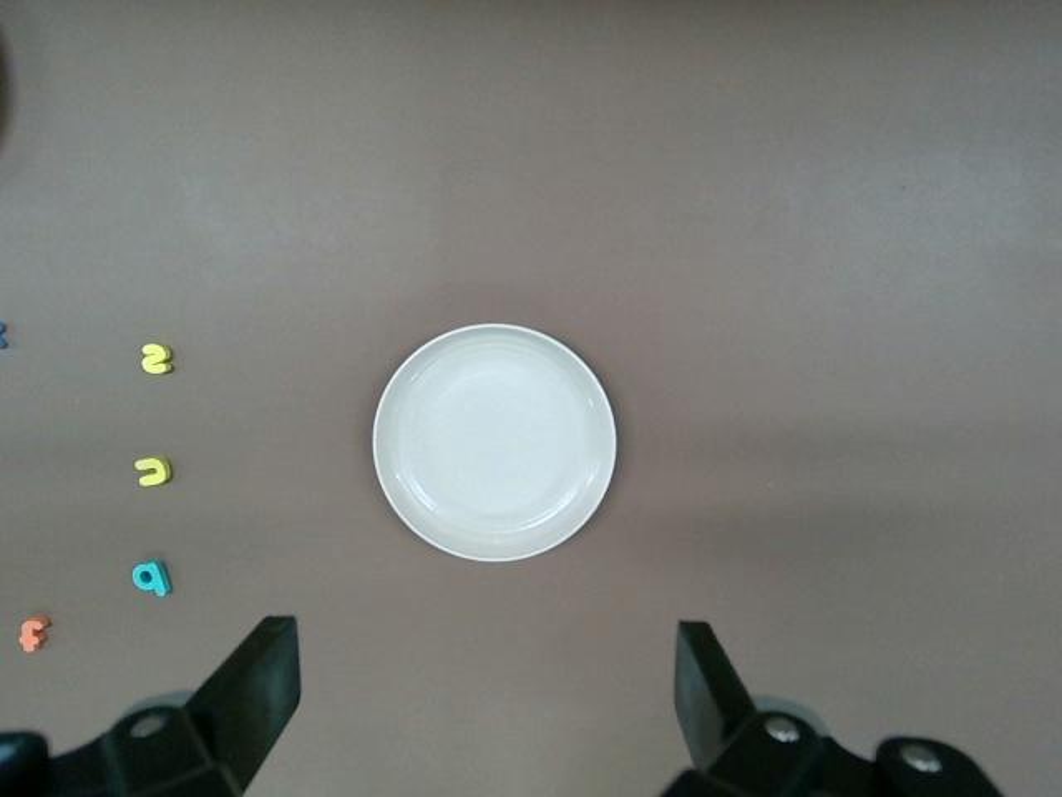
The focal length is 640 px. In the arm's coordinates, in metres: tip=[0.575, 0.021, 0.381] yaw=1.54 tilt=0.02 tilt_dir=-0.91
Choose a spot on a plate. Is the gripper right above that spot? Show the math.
Plate: at (495, 427)
Spot straight below the gripper: (523, 415)
Offset right in the picture ≈ -0.024 m
Offset up in the picture ≈ -0.010 m
Picture right, in the arm's axes = (cos(yaw), sin(yaw)) = (cos(1.54), sin(1.54)) = (0.031, 1.000)
Picture up, in the arm's axes = (-sin(yaw), cos(yaw)) = (-1.000, 0.031)
Move = offset right * picture right + offset up * picture up = -0.024 * (0.031, 1.000) + (-0.010) * (-1.000, 0.031) = (0.009, -0.024) m
Goal = tip + move = (0.575, 0.021) + (0.009, -0.024) = (0.584, -0.003) m
Distance to move = sqrt(0.009^2 + (-0.024)^2) = 0.026 m
Lined up (within 0.02 m)? 0.026 >= 0.02, so no
